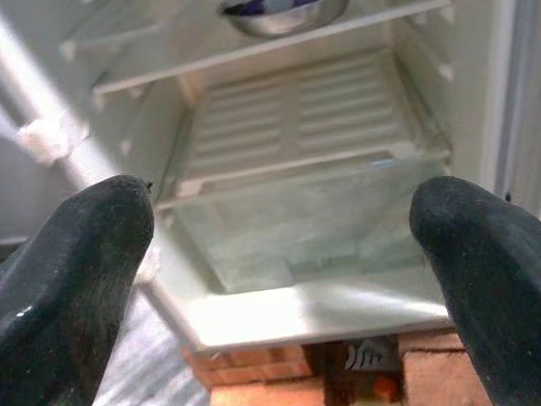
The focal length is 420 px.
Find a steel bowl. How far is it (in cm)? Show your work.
Position in the image: (286, 23)
Edge pixels: (230, 23), (346, 6)
Size in pixels = √((346 - 230)² + (23 - 6)²) = 117 px
Physical size ≈ 11.9 cm
Distance from the camera = focal length · physical size / size in pixels = 420 · 11.9 / 117 = 42.7 cm
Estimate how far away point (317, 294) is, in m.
0.672
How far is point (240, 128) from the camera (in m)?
0.621
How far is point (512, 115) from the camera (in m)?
0.336
